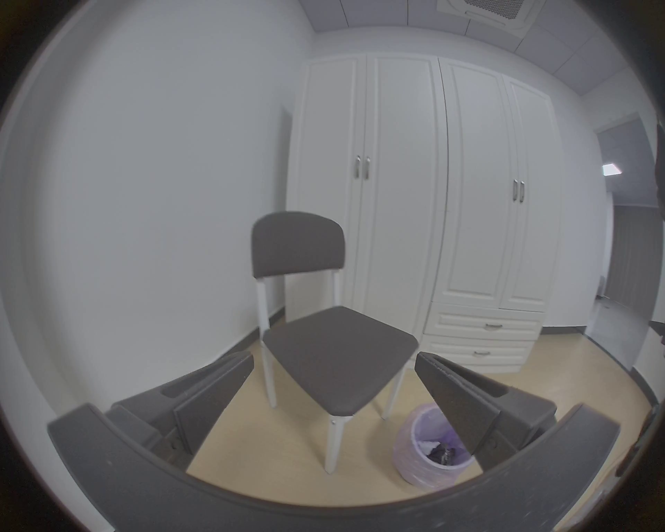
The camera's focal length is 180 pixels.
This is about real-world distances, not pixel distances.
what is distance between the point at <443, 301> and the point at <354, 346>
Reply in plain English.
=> It's about 584 mm.
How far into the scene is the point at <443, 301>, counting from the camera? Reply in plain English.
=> Around 797 mm.
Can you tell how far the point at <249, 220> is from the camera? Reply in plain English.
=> It's about 944 mm away.
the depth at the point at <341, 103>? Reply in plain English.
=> 718 mm or so.
